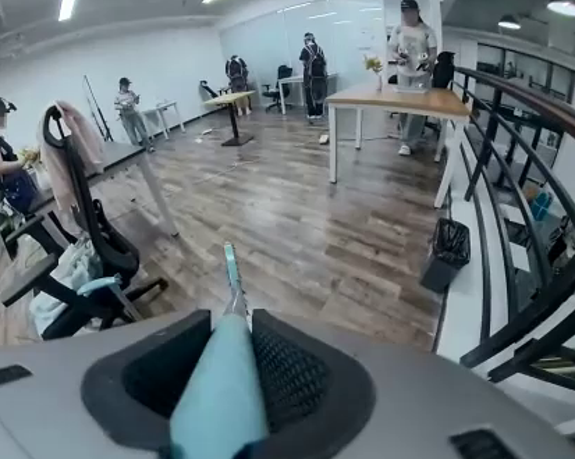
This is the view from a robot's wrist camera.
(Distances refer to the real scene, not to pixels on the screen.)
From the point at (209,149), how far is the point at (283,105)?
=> 2.18 meters
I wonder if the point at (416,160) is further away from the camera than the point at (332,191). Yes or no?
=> yes
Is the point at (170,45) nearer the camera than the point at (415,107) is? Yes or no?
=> no
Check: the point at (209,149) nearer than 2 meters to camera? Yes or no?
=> no
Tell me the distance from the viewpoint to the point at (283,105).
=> 4.18 meters
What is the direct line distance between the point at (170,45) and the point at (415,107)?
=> 5.87 meters
